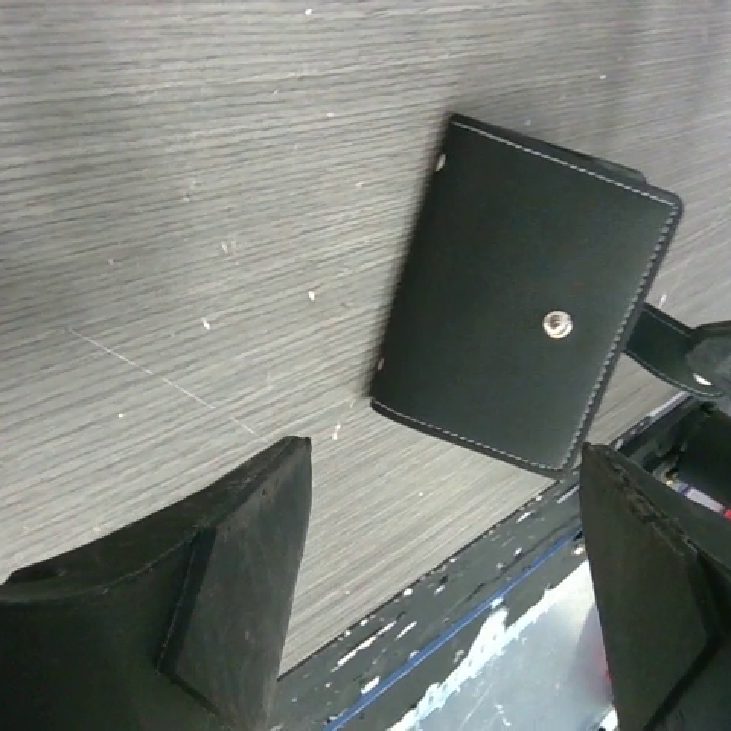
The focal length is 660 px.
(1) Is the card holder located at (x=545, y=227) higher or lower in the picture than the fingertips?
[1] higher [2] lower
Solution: [1] higher
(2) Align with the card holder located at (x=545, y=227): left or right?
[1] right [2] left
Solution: [1] right
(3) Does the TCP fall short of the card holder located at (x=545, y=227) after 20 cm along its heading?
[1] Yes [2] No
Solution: [2] No
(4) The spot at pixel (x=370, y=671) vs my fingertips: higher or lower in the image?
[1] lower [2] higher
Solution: [1] lower
